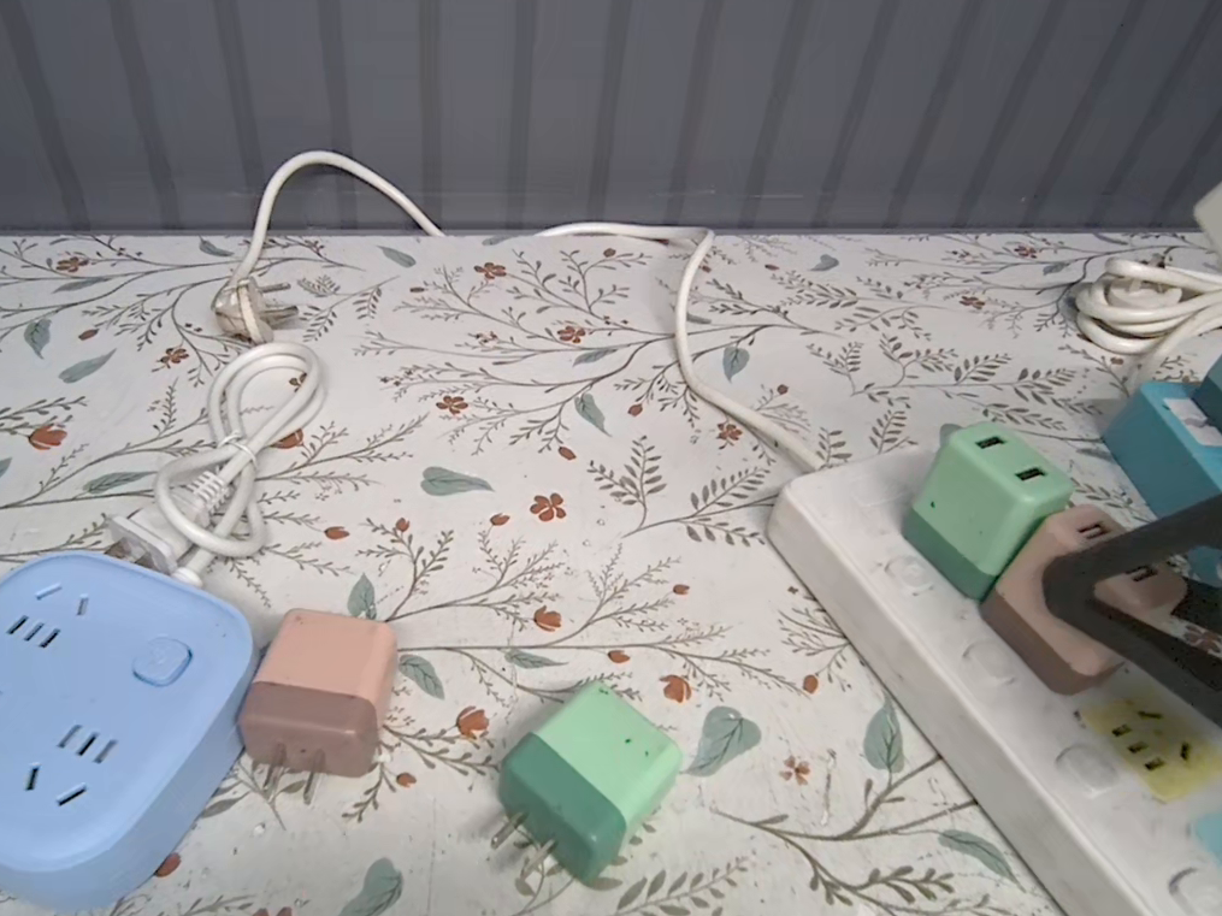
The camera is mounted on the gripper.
Shifting the blue socket block at (53, 710) which way, right or left in the camera view, would widen the horizontal gap between it and the loose green plug at (585, 779)? Answer: left
Suppose a half-photo thumbnail must exclude the pink plug at (1031, 615). Which half, left or right, should it show? Answer: left
To move the view from the loose green plug at (585, 779) over to the pink plug at (1031, 615), should the camera pan left or right? Answer: right
Going from the bottom of the image toward the top, which do you get to later: the loose green plug at (585, 779) or the pink plug at (1031, 615)? Answer: the pink plug
